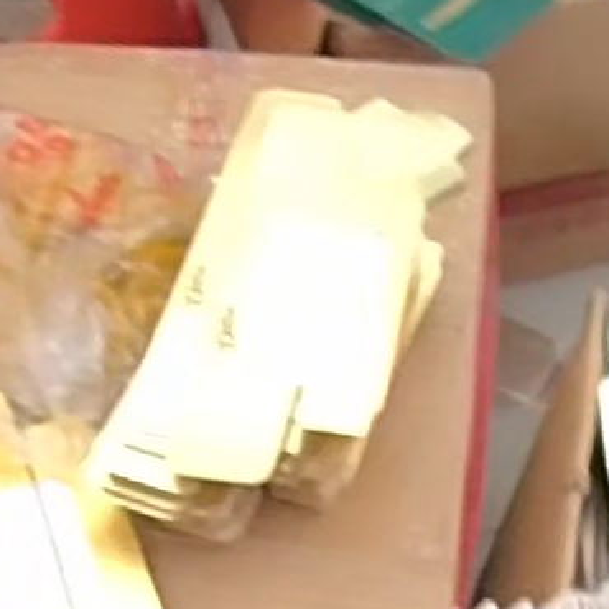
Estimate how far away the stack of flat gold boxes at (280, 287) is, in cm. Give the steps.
Edges: (386, 100), (188, 530)
True size ≈ 21.1 cm
Size in the image = √((386 - 188)² + (530 - 100)²) = 473 px
Focal length ≈ 1310 px
Distance = focal length · true size / size in the image = 1310 · 21.1 / 473 = 58.4 cm
